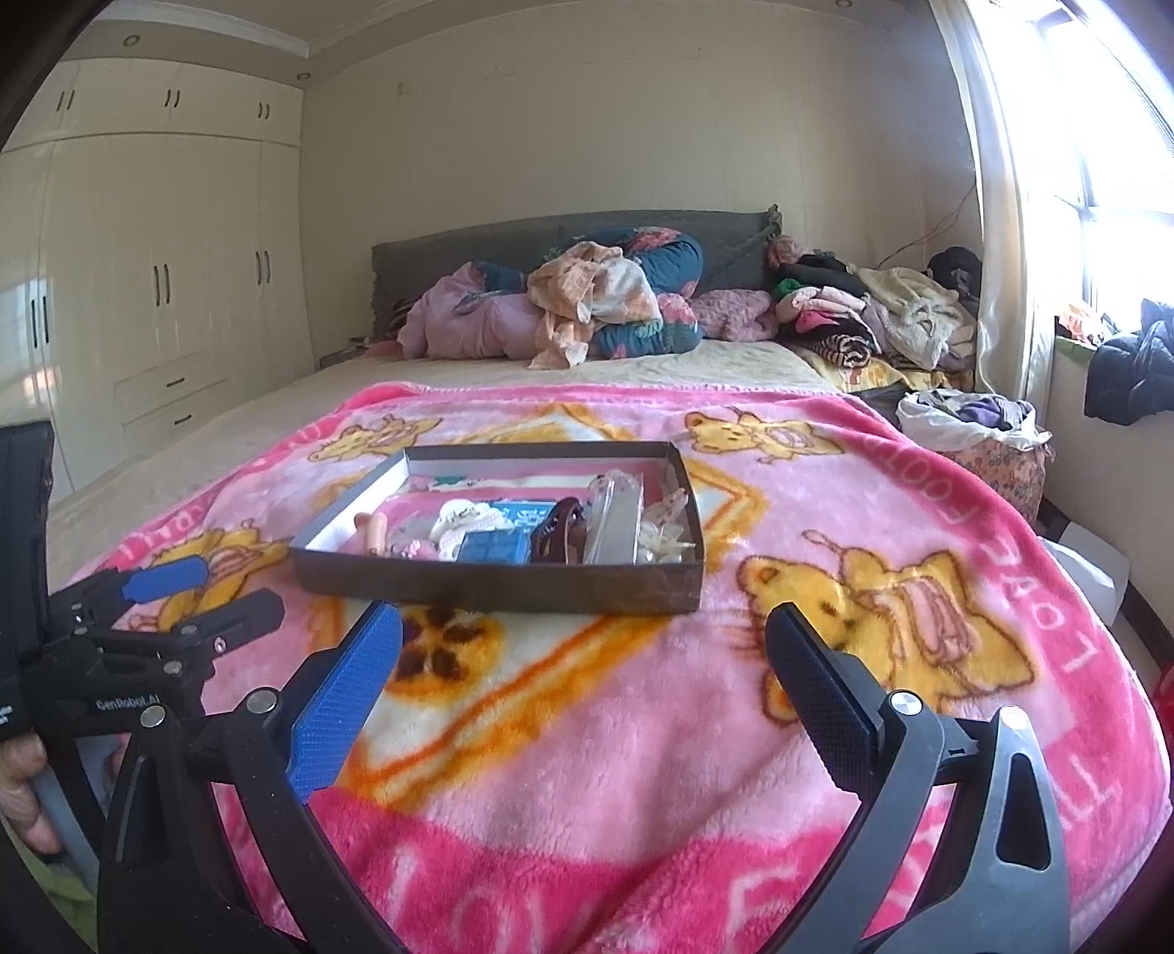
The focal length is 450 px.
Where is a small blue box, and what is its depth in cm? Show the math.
Pixel: (483, 544)
Endpoints: (461, 546), (530, 546)
Apparent span = 530 − 461 = 69 px
Actual span ≈ 4.5 cm
Distance from the camera = focal length × actual span / apparent span = 450 × 4.5 / 69 = 29.3 cm
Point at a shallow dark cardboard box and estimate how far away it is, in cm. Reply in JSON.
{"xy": [536, 588], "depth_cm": 27.2}
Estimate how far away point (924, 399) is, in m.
1.193
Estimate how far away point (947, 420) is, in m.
0.998
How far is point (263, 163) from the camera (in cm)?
177.8
